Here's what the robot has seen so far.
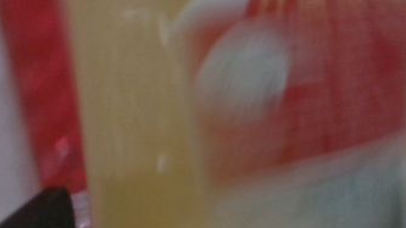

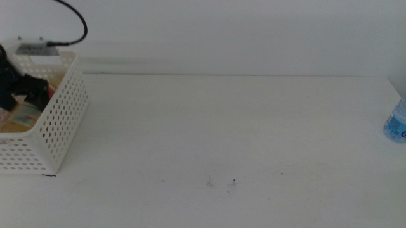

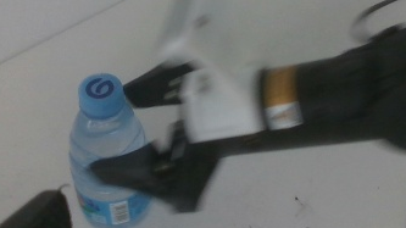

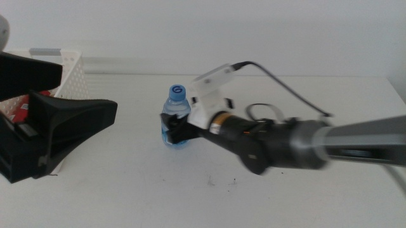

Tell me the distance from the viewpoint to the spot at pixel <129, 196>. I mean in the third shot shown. around 45 centimetres
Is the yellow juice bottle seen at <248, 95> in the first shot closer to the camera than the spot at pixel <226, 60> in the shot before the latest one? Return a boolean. true
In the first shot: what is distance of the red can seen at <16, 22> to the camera around 20 centimetres
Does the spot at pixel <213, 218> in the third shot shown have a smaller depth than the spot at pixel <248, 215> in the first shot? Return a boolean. false
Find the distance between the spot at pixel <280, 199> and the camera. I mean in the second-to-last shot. around 51 centimetres
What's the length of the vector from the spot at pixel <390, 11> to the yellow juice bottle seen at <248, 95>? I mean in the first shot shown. around 6 centimetres
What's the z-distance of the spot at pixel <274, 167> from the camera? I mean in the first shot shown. around 20 centimetres
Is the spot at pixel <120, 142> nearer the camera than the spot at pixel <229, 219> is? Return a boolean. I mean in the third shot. true
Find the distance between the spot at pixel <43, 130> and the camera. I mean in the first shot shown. around 20 centimetres
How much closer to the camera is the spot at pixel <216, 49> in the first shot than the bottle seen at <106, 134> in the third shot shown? 20 centimetres
